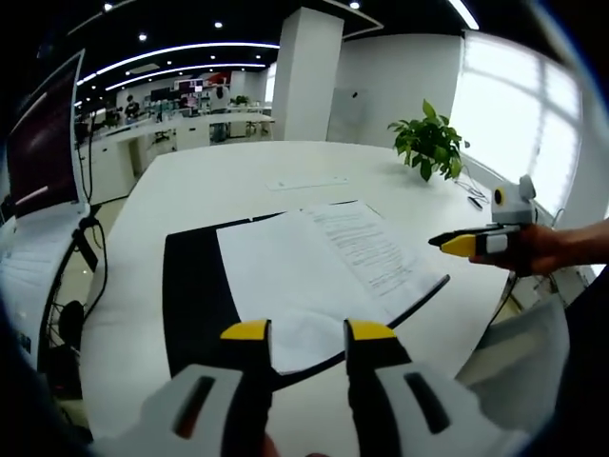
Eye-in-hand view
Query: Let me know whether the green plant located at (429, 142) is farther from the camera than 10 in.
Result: Yes
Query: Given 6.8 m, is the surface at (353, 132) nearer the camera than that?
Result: Yes
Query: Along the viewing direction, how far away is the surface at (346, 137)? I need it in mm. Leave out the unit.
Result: 3261
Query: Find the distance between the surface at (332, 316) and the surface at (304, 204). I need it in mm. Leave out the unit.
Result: 307
